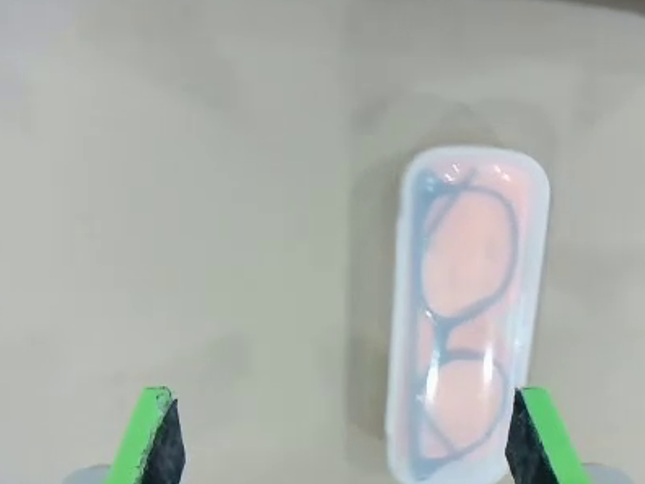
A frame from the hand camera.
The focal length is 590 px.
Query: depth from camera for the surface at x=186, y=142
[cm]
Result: ~24.3 cm
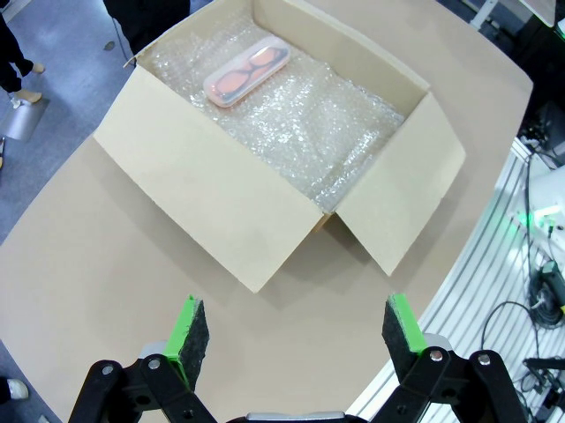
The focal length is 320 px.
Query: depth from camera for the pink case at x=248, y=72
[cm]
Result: ~48.3 cm
